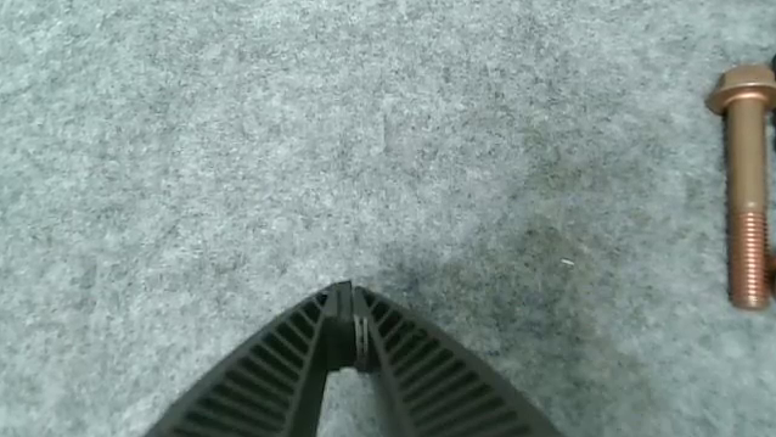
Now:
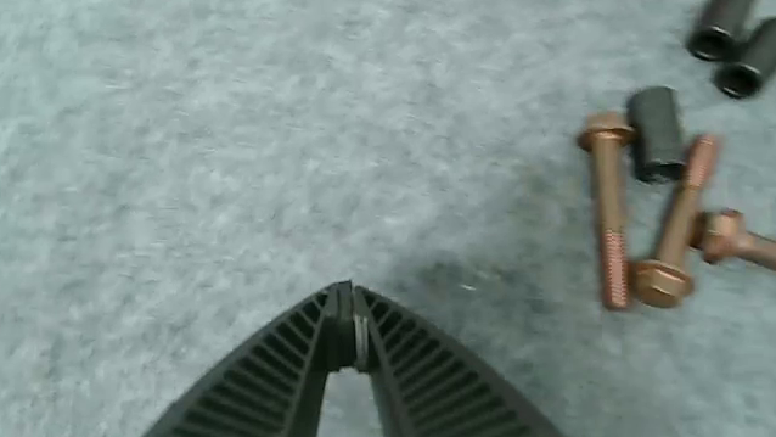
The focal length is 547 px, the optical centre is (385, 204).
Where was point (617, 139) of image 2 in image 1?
[759, 99]
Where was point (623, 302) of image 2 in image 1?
[756, 300]
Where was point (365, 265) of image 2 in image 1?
[441, 224]
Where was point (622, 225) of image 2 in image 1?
[762, 204]
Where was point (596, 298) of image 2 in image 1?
[721, 292]
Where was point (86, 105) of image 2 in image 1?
[132, 12]
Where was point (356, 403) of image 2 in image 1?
hidden
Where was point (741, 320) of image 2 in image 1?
out of view
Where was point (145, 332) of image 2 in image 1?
[184, 275]
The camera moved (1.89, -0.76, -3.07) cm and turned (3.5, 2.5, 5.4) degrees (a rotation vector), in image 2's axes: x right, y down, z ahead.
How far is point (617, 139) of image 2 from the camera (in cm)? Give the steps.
In image 1: (759, 99)
Lens distortion: small
Without the rotation = (759, 99) rotated by (-3.5, -2.5, -5.4) degrees = (712, 103)
Parallax in x = 712 - 617 = 95 px
Pixels from centre = 712 - 385 = 327 px
Depth = (focal length × move right - pixels from centre × move ahead) / parallax = (547 × 1.89 - 327 × (-3.07)) / 95 = (1033.83 - (-1003.89)) / 95 = 2037.72 / 95 = 21.4 cm
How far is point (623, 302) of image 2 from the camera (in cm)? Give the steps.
In image 1: (756, 300)
Lens distortion: small
Without the rotation = (756, 300) rotated by (-3.5, -2.5, -5.4) degrees = (735, 298)
Parallax in x = 735 - 623 = 112 px
Pixels from centre = 735 - 385 = 350 px
Depth = (focal length × move right - pixels from centre × move ahead) / parallax = (547 × 1.89 - 350 × (-3.07)) / 112 = (1033.83 - (-1074.5)) / 112 = 2108.33 / 112 = 18.8 cm
